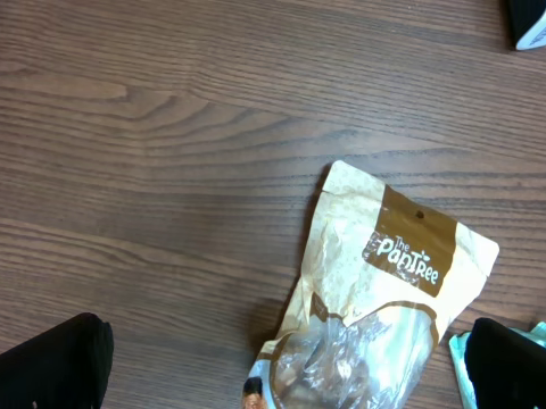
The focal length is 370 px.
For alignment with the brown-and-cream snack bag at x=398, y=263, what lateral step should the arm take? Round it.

Right by 8 centimetres

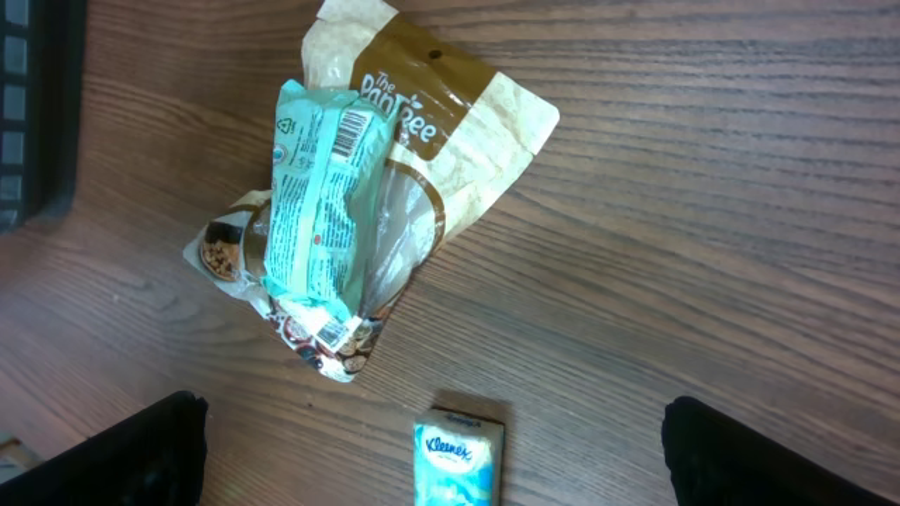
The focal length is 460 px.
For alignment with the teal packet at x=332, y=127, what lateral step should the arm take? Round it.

Left by 6 centimetres

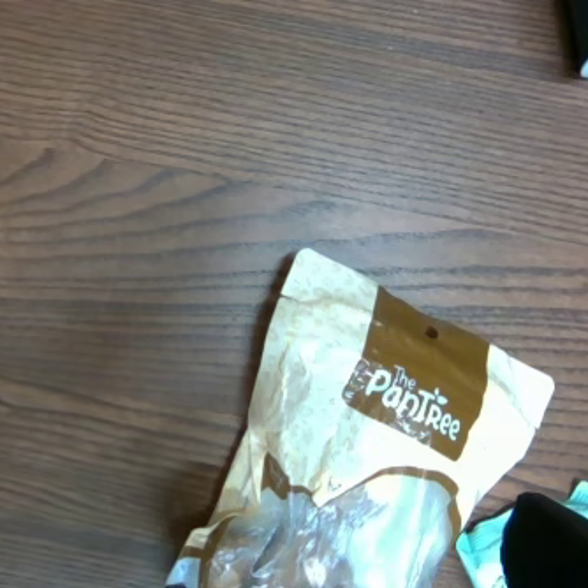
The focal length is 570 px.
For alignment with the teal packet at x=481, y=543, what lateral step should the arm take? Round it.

Right by 14 centimetres

